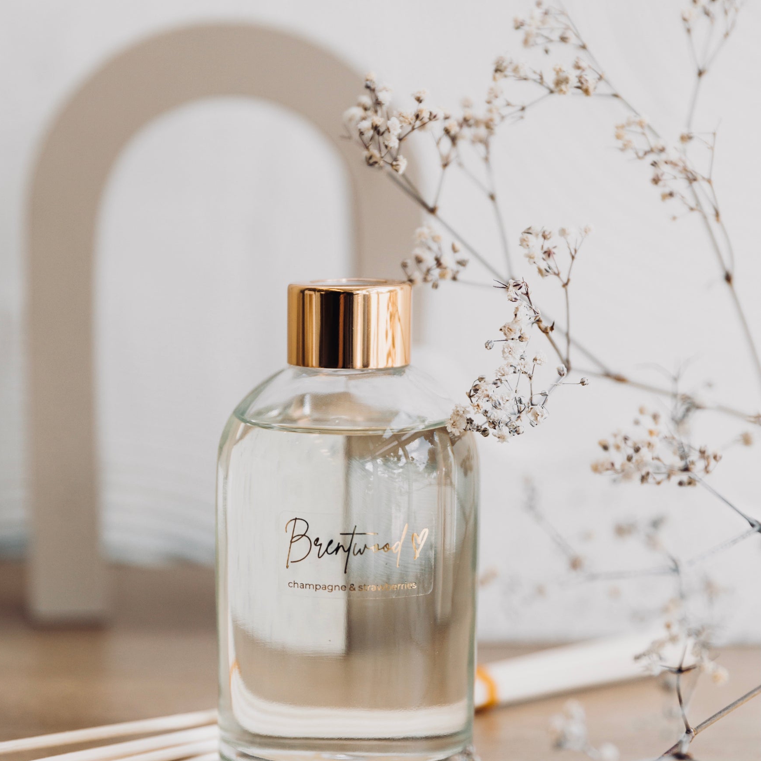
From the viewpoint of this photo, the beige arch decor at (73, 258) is 531 mm away.
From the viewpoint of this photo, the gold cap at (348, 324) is 394 mm away.
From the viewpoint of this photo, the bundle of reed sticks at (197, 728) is 460 mm away.
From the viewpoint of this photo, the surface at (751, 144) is 543 mm away.
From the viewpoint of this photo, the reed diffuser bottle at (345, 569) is 398 mm away.
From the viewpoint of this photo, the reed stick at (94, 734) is 439 mm away.
